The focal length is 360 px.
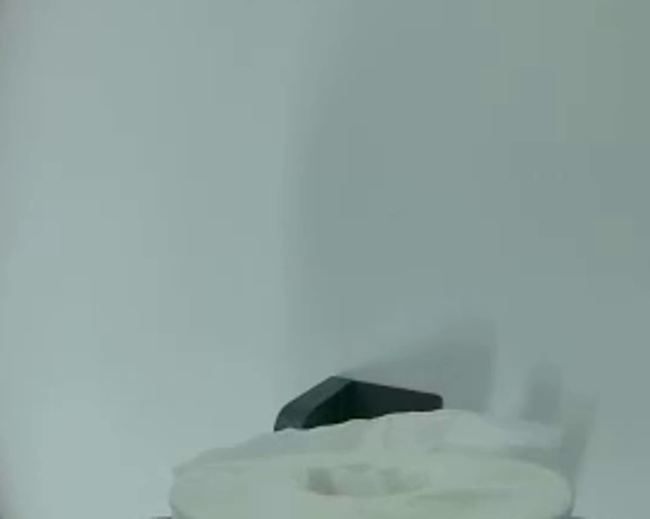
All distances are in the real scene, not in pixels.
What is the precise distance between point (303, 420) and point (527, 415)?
168mm

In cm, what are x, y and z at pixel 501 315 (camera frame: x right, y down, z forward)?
(12.4, 3.6, 23.2)

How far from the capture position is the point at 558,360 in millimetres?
217

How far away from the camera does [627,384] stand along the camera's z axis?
0.644ft

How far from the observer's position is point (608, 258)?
0.204 m

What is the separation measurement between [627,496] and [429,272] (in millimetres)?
254

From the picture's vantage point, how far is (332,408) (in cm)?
23.6

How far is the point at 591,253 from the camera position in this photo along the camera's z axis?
0.208 meters

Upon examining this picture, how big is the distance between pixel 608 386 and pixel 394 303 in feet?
0.569

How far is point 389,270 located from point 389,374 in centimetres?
8.0

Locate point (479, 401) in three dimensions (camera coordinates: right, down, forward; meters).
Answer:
(0.115, 0.103, 0.237)

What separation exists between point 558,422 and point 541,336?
0.071 meters

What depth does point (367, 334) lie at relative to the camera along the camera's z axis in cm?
26.4

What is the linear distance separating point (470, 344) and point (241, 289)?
184 mm

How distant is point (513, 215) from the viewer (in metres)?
0.228

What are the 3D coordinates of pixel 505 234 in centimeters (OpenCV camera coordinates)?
(12.3, -2.1, 23.0)

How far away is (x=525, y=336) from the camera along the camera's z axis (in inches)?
8.91

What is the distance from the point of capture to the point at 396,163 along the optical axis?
0.252 m
